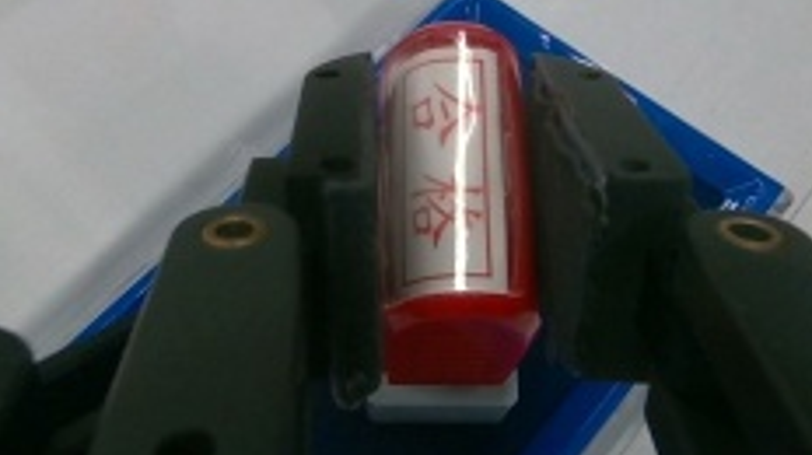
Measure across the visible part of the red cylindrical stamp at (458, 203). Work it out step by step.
Physical span: about 5.1 cm
Opposite edges: (453, 25), (463, 382)
Apparent span = sqrt((463 - 453)^2 + (382 - 25)^2) = 357 px
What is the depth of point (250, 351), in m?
0.064
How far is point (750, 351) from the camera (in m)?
0.064
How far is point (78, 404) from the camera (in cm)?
7.3
